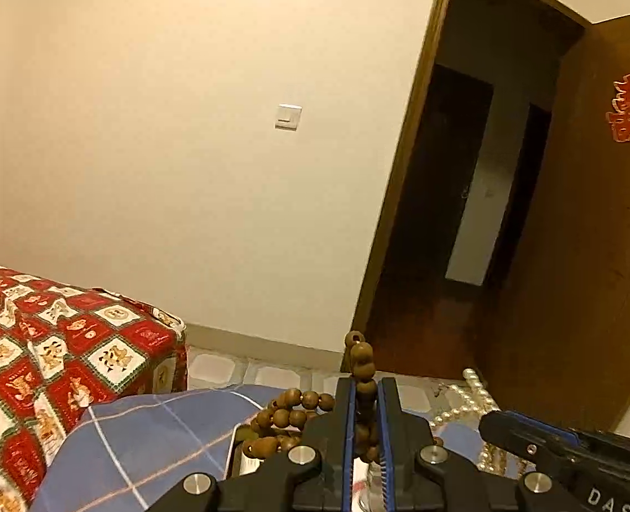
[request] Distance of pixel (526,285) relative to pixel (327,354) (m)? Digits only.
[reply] 1.03
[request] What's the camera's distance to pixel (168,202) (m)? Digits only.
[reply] 1.33
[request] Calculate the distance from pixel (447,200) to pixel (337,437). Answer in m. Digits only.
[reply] 3.09
